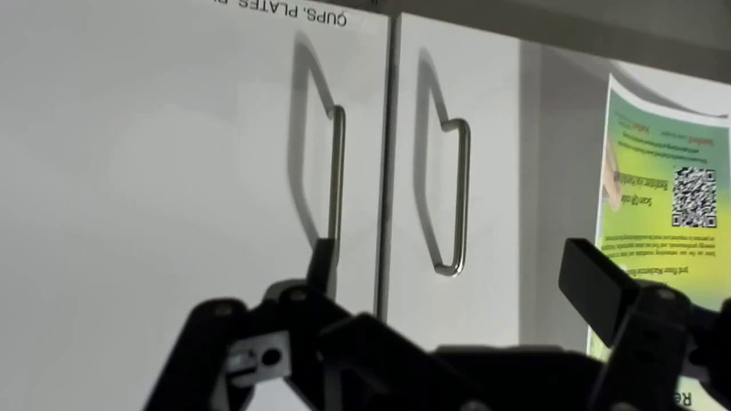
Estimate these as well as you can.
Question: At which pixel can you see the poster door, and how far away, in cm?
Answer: (491, 307), 32 cm

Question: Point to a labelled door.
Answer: (142, 172)

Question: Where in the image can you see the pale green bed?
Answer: I don't see a pale green bed.

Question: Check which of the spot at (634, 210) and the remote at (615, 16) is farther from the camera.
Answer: This image doesn't seem to have a remote in it.

